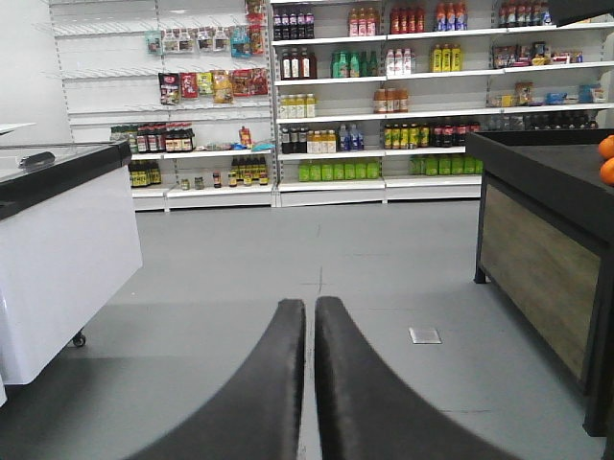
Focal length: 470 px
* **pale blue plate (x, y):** not in this picture
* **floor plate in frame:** yes
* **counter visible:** yes
